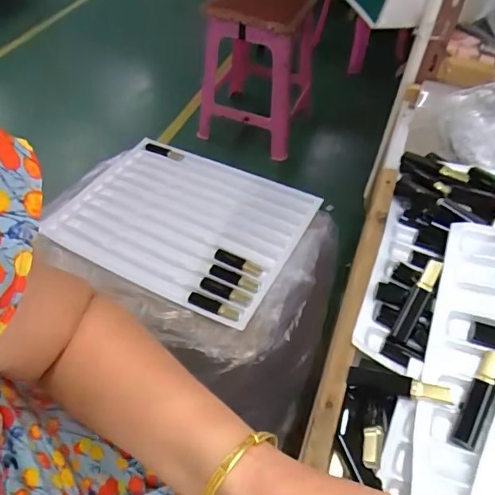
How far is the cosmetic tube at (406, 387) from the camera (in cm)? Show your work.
Edges: (346, 379), (452, 395)
True span ≈ 9.1 cm
Apparent span = √((452 − 346)² + (395 − 379)²) = 107 px
Focal length ≈ 440 px
Distance from the camera = focal length × true span ÷ apparent span = 440 × 9.1 ÷ 107 = 37.4 cm
